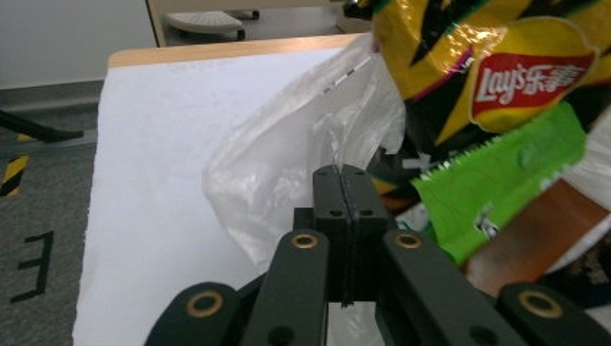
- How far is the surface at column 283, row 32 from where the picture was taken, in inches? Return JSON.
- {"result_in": 76.1}
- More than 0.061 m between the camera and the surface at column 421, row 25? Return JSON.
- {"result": true}
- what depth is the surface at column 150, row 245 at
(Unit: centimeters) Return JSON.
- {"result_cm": 22.7}
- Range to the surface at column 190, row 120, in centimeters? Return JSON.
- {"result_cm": 33.4}
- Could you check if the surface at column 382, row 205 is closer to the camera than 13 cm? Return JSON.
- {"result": true}
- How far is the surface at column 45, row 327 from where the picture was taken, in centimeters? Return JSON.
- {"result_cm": 72.2}
